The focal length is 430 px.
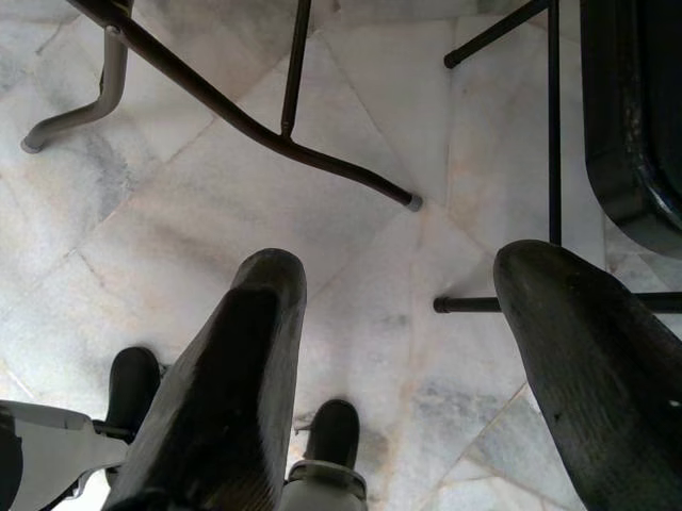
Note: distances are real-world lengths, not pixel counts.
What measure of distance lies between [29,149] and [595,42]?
0.778 meters

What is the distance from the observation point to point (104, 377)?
63.5cm

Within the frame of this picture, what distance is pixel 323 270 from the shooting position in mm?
664

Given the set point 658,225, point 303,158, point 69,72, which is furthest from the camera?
point 69,72

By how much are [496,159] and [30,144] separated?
0.739 m

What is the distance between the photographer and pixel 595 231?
67.7 cm

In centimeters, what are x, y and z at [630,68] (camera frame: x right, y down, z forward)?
(18.5, -11.7, 27.6)

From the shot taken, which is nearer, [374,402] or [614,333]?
[614,333]

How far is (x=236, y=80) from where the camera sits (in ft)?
2.325

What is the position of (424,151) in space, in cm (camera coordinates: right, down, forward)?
(13.4, -16.1, 69.8)

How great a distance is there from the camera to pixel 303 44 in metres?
0.578

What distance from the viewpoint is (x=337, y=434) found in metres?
0.589

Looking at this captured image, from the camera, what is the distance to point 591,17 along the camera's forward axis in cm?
30.5

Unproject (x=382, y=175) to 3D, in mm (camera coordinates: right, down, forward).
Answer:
(64, -121, 690)

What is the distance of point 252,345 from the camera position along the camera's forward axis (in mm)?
64

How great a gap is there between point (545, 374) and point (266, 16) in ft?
2.609

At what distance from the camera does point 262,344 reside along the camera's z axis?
0.065 meters

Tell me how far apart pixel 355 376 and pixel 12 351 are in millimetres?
511

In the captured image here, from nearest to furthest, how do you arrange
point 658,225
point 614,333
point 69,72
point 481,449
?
point 614,333, point 658,225, point 481,449, point 69,72

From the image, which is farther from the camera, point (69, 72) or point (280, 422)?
point (69, 72)

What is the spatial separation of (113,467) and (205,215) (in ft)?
1.181

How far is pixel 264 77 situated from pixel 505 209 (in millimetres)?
447

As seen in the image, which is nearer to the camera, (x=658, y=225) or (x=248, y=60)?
(x=658, y=225)
